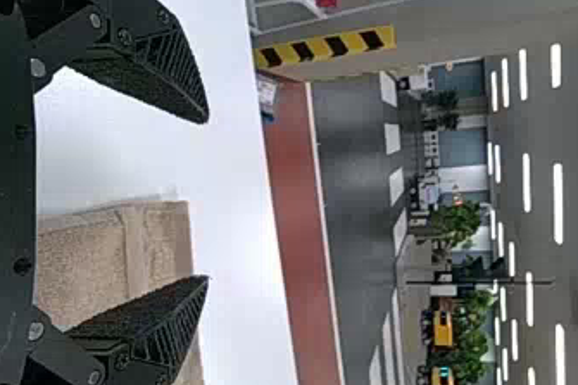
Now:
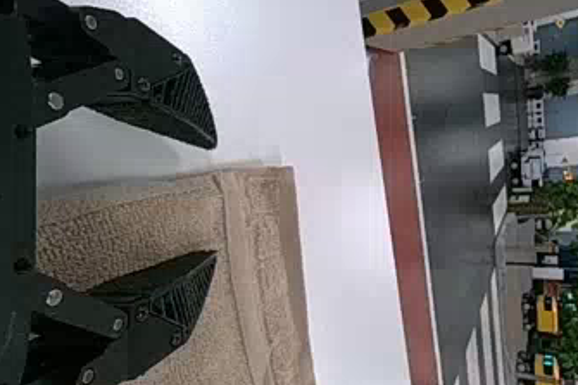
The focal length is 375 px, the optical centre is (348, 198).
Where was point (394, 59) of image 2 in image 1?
[300, 88]
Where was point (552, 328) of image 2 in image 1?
[447, 342]
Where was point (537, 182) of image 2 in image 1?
[432, 206]
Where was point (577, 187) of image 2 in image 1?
[465, 211]
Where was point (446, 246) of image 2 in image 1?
[349, 267]
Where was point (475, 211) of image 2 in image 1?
[377, 234]
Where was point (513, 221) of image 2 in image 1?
[412, 243]
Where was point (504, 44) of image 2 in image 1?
[403, 80]
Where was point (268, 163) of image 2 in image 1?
[165, 197]
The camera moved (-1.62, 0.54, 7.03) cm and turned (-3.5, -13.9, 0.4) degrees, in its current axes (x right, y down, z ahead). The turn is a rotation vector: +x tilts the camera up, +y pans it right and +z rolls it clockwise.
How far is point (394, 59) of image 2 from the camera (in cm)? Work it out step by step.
Match in image 1: (300, 88)
Lens distortion: small
Without the rotation = (300, 88) rotated by (3.5, 13.9, -0.4) degrees = (391, 63)
Parallax in y = 63 - 59 = 4 px, too small to triangulate
Estimated depth ~ 268.4 cm
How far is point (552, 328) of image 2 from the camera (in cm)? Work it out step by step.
Match in image 1: (447, 342)
Lens distortion: small
Without the rotation = (447, 342) rotated by (3.5, 13.9, -0.4) degrees = (551, 328)
Parallax in x = 551 - 552 = -1 px, too small to triangulate
Estimated depth ~ 836.3 cm
